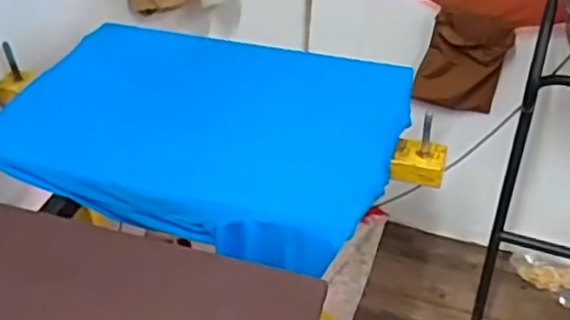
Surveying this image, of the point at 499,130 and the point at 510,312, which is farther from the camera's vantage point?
the point at 510,312

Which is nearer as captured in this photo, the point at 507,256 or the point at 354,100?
the point at 354,100

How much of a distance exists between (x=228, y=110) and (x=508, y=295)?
1.025 m

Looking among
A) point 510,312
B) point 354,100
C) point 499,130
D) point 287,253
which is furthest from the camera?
point 510,312

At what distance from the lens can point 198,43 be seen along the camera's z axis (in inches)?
48.61

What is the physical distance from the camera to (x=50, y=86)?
3.886 feet

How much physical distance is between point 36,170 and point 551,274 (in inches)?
54.13

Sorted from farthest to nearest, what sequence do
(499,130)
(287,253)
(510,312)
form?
(510,312) → (499,130) → (287,253)

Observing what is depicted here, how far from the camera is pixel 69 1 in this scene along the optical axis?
130.8 centimetres

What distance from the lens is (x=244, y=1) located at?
168.0cm

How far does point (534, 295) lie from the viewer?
178.0 cm

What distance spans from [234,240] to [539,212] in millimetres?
1087

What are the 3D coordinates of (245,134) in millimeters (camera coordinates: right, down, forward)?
(-68, -45, 1172)

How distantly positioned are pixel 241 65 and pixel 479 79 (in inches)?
25.18

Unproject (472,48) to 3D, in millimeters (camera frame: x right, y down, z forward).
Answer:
(419, -250, 1477)

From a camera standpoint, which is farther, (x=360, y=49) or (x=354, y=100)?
(x=360, y=49)

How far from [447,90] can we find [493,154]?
8.33 inches

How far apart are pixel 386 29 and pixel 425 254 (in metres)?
0.713

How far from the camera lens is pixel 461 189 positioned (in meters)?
1.657

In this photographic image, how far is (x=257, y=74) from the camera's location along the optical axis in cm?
118.7

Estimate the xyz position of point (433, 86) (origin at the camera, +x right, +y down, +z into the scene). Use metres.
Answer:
(0.365, -0.181, 1.628)

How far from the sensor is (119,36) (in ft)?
4.114

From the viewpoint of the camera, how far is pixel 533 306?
5.790 ft
